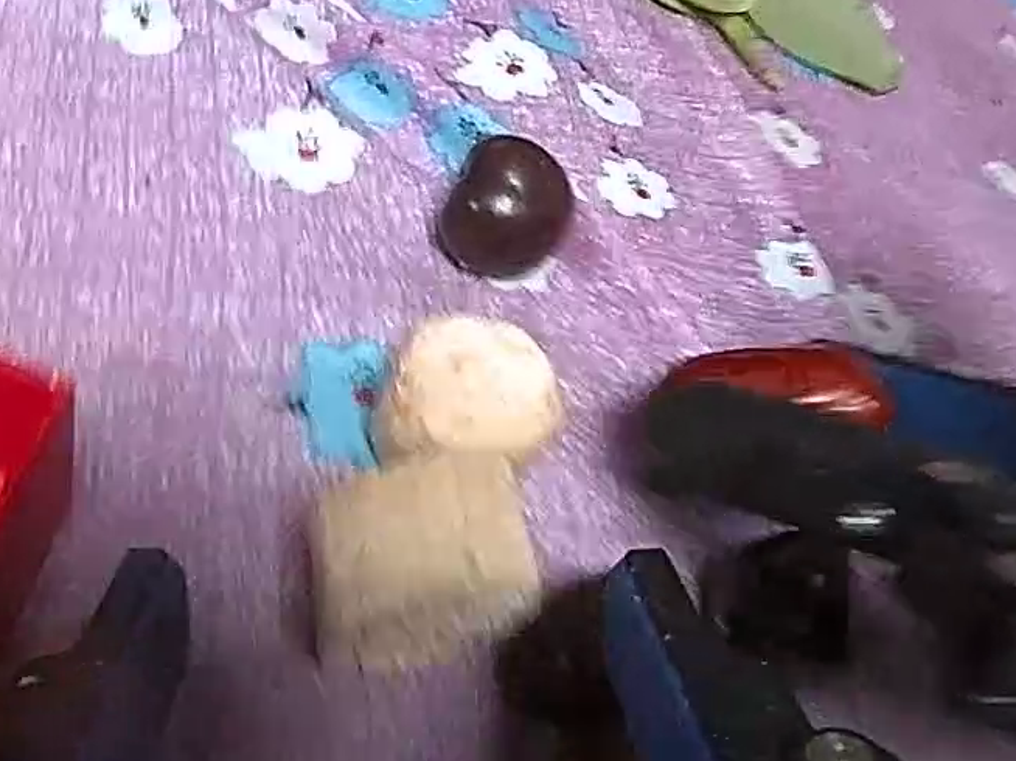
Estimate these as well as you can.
1. If a fog effect that thickens with distance were added to this image, which of the dark plum or the pale cube seen at [421, 575] would stay more clearly visible?
the pale cube
2. With y pointing up, when moving the mouse from the pale round chunk to the dark plum, is the vertical offset negative or positive?
positive
3. Moving the pale cube seen at [421, 575] and the dark plum only sideways so that one eclipses the other as seen from the camera, which gets eclipsed, the pale cube seen at [421, 575] or the dark plum?
the dark plum
4. Ranked by vertical place in the image, with rank 1 nearest the top edge, which of the dark plum or the pale cube seen at [421, 575] has the higher-numbered rank?
the pale cube
